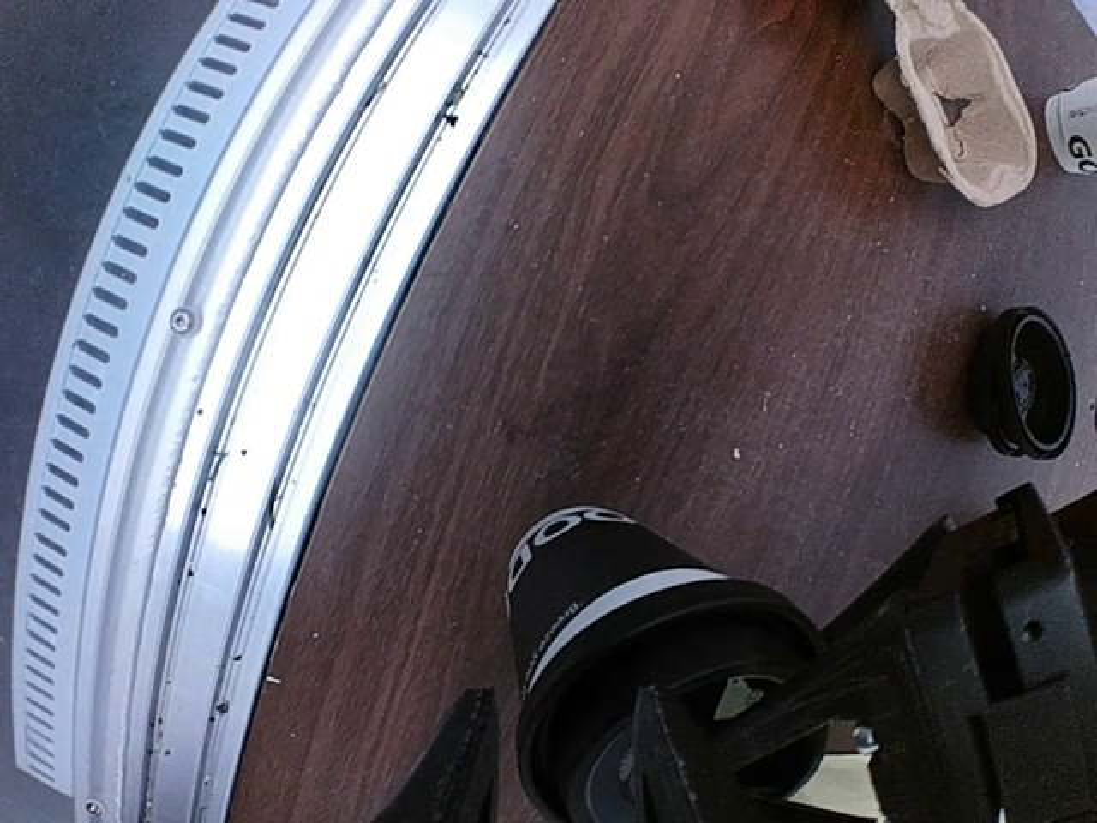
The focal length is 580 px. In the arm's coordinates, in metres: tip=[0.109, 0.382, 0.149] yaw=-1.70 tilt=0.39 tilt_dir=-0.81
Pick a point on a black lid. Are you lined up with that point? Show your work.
Black lid: at (1022, 393)
Where the gripper would land: (476, 510)
Offset right in the image ≈ 0.314 m
Offset up in the image ≈ 0.035 m
Image right, in the arm's axes = (cos(yaw), sin(yaw)) = (cos(-1.70), sin(-1.70)) = (-0.129, -0.992)
Image up, in the arm's axes = (-sin(yaw), cos(yaw)) = (0.992, -0.129)
Move = offset right * image right + offset up * image up = 0.314 * (-0.129, -0.992) + 0.035 * (0.992, -0.129) = (-0.006, -0.316) m
Goal = tip + move = (0.109, 0.382) + (-0.006, -0.316) = (0.103, 0.066) m
Length of the move = sqrt((-0.006)^2 + (-0.316)^2) = 0.316 m
Lined up (within 0.02 m)? 0.316 >= 0.02, so no
